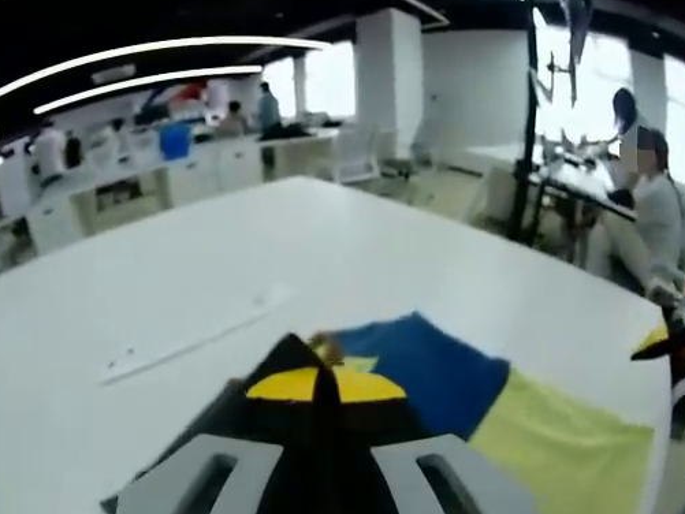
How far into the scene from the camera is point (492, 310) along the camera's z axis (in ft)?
1.21

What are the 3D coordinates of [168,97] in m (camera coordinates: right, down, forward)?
(-3.527, -3.279, 4.524)

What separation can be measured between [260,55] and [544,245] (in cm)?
628.3

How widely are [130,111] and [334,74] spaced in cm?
417.8

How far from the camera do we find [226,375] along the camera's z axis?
0.28m

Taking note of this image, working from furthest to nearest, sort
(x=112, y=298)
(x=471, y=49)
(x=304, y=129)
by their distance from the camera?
1. (x=471, y=49)
2. (x=304, y=129)
3. (x=112, y=298)

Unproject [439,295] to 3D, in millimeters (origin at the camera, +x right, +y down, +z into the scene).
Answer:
(142, 57, 407)

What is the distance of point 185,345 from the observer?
0.31 metres

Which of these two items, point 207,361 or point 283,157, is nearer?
point 207,361

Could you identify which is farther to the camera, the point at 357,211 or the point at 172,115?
the point at 172,115

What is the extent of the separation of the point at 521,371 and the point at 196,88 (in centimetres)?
663.7

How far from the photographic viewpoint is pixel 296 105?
212.35 inches

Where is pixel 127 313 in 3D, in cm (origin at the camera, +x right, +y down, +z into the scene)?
(-33.1, 9.2, 35.6)

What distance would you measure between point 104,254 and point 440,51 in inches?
191.46

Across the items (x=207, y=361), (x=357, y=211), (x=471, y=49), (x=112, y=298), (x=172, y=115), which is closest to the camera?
(x=207, y=361)

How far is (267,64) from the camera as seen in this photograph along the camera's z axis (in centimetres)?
532.7

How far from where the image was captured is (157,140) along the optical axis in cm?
173.5

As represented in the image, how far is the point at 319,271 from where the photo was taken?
47.2 centimetres

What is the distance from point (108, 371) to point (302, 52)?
6.27 meters

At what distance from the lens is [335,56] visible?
4.37 metres

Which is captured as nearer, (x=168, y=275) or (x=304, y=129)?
(x=168, y=275)

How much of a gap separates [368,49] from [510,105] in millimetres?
2222

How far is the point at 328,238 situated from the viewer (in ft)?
1.88
